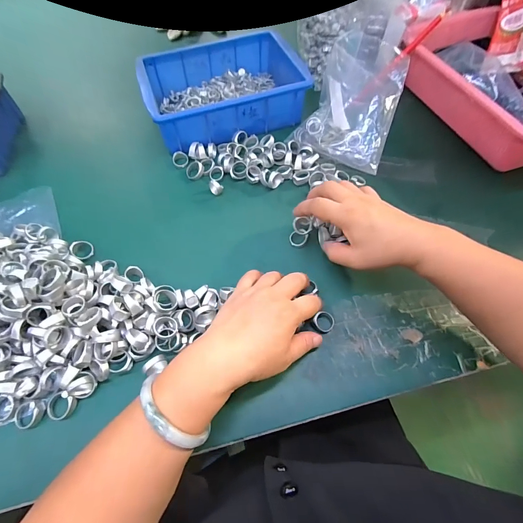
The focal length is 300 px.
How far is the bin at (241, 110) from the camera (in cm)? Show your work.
Endpoints: (144, 105), (308, 70)
True span ~ 27.5 cm
Span in the image = sqrt((308 - 144)**2 + (105 - 70)**2) = 168 px
Distance from the camera = focal length * true span / span in the image = 300 * 27.5 / 168 = 49.1 cm
